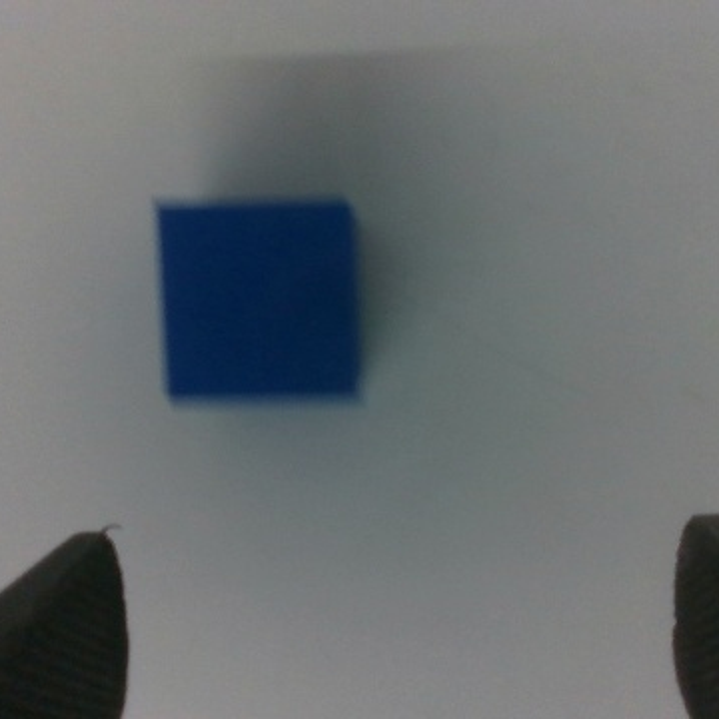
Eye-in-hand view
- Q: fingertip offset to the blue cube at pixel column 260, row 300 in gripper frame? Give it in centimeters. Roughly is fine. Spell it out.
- left: three centimetres; up: zero centimetres; forward: twelve centimetres
